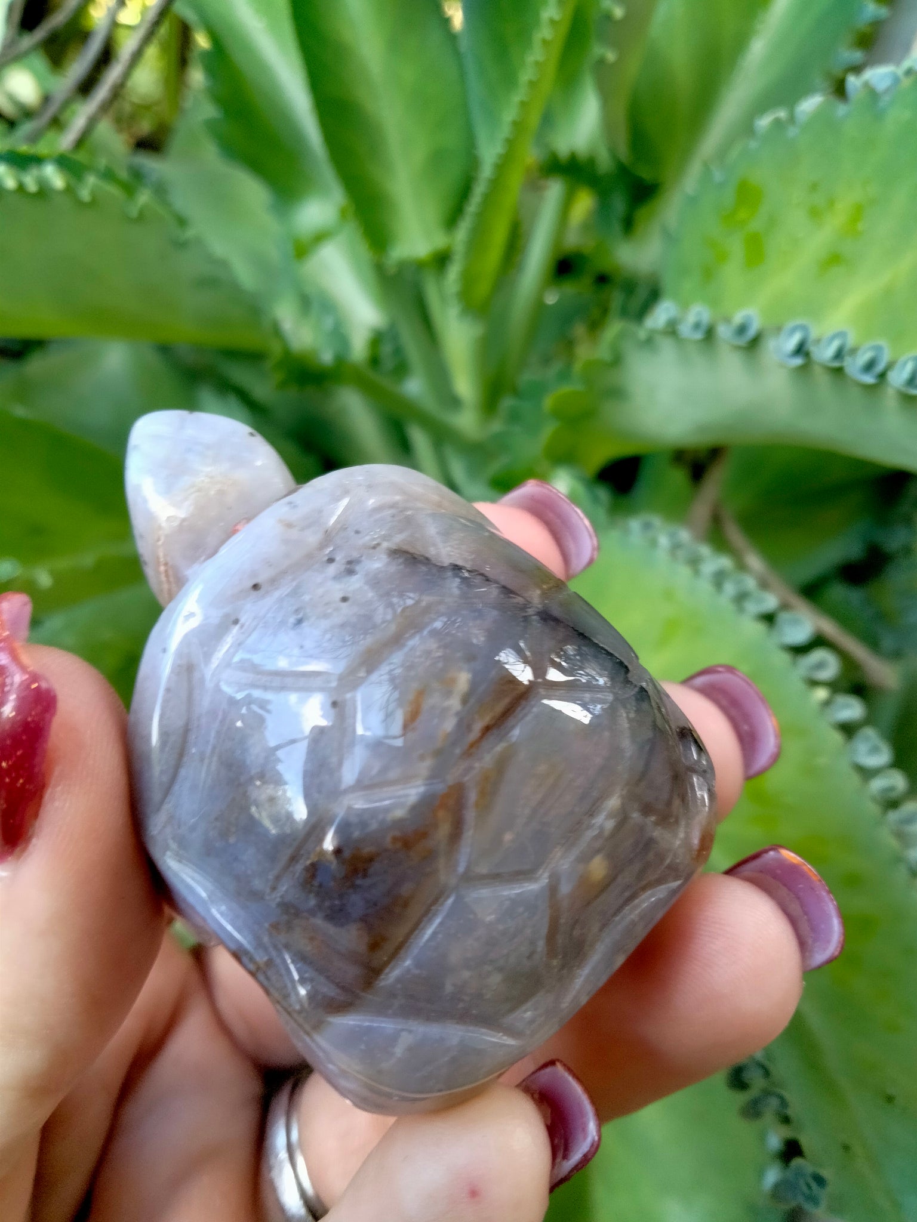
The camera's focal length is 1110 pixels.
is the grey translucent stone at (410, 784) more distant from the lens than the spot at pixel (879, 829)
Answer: no
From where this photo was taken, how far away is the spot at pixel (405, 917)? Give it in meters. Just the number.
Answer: 0.109
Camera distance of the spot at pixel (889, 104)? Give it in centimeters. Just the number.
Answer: 14.1
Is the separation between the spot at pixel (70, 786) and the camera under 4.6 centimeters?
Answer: no
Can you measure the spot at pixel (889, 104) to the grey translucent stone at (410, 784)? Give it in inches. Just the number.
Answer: 4.2
